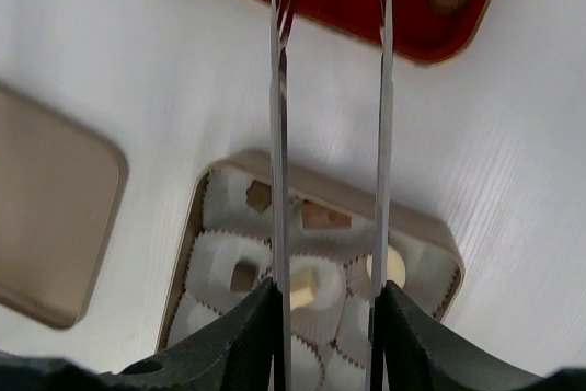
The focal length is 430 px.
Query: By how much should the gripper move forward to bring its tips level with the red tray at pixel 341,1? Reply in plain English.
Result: The forward distance from the fingertips along the gripper's axis to the red tray at pixel 341,1 is 21cm.
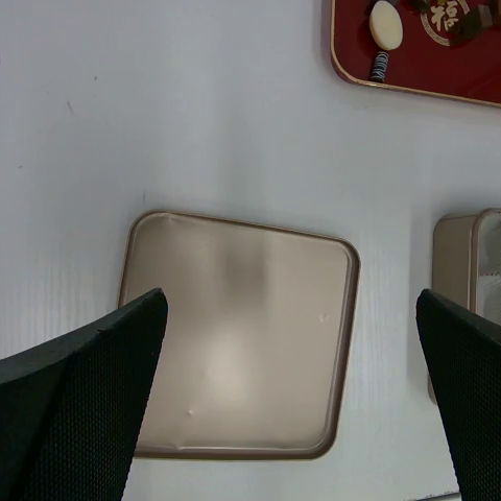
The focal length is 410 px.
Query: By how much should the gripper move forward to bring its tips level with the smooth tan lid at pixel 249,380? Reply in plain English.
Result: The forward distance from the fingertips along the gripper's axis to the smooth tan lid at pixel 249,380 is 5cm.
